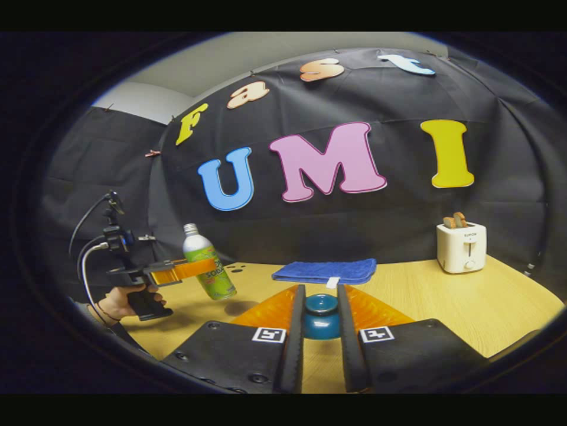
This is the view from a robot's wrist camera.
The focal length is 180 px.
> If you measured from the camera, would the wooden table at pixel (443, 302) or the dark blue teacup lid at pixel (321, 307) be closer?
The dark blue teacup lid.
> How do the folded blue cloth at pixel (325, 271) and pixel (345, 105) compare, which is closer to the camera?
Pixel (345, 105).
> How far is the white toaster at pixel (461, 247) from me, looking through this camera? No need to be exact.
~23 centimeters.
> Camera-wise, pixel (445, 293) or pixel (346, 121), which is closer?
Pixel (445, 293).
